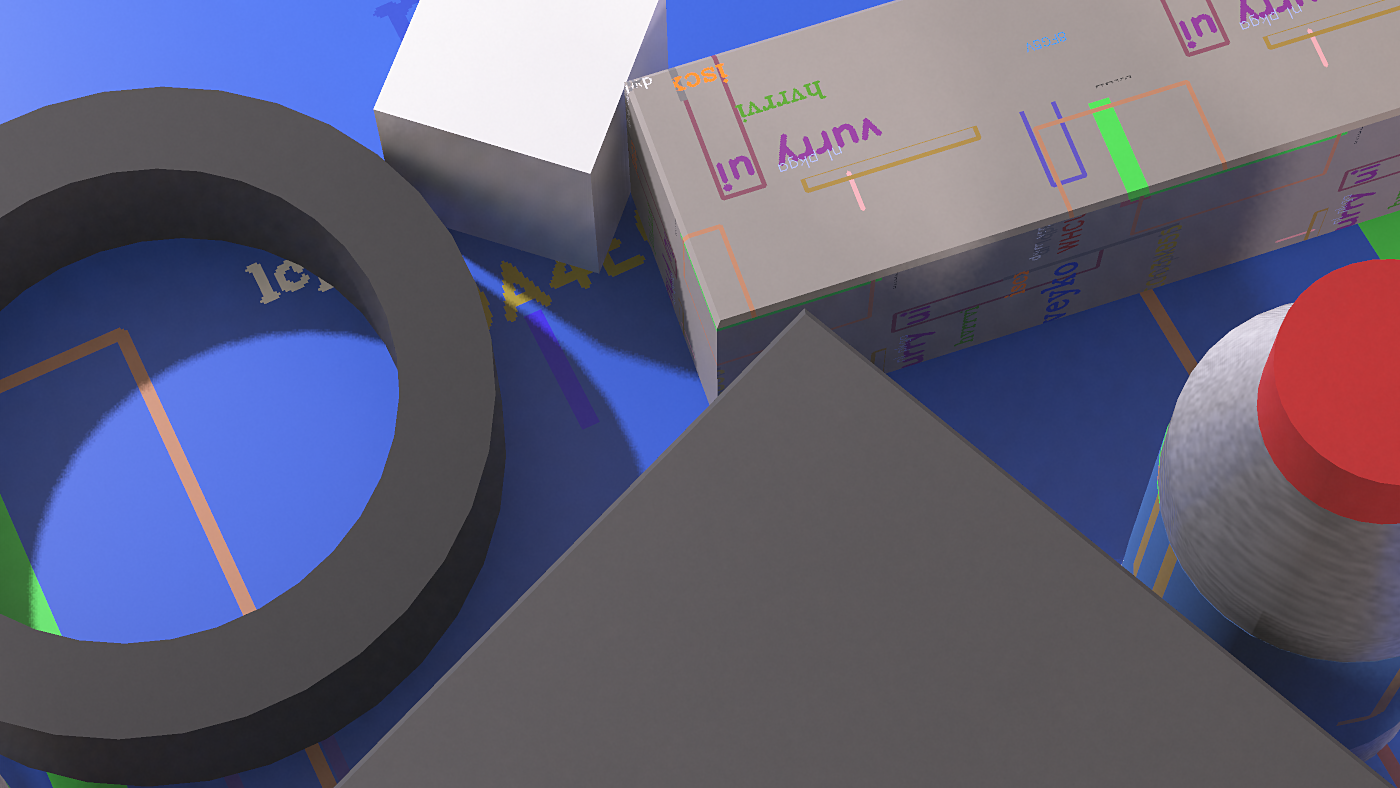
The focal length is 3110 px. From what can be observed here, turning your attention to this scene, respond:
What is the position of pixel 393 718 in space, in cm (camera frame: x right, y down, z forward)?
(-4.6, 4.8, 46.3)

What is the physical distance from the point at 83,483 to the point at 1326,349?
0.199 m

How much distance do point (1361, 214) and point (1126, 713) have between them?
0.479ft

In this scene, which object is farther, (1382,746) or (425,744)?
(1382,746)

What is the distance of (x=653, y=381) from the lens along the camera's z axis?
1.588ft

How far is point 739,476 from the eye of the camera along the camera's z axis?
38.4cm

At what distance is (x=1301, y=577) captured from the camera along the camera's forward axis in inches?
15.40

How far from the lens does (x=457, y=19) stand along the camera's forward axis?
0.470m

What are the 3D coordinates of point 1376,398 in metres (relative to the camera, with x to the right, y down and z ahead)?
(0.082, 0.001, 0.375)

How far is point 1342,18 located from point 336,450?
16.6 cm

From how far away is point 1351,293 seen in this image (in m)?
0.381

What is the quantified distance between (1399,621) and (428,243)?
6.20 inches

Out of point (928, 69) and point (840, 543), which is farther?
point (928, 69)

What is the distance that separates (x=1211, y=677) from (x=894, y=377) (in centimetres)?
12.1

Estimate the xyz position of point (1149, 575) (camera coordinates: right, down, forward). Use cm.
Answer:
(6.2, 2.5, 42.7)

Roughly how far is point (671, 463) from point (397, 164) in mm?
113

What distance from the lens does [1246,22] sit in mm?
465

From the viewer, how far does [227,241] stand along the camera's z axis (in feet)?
1.621

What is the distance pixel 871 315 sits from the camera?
461 mm

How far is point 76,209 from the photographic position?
18.87 inches
